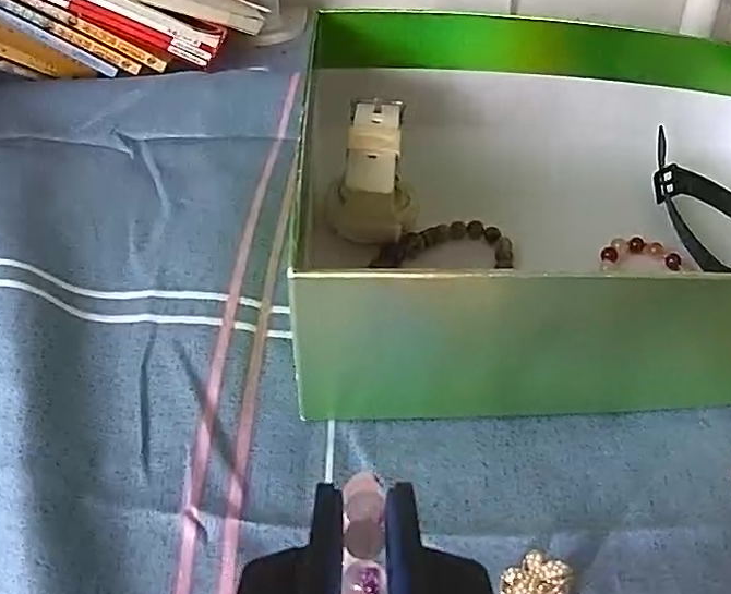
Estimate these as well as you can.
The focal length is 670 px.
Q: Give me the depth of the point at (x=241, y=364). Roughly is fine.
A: 26 cm
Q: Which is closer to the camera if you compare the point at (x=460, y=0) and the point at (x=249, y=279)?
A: The point at (x=249, y=279)
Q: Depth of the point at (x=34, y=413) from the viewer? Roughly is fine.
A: 23 cm
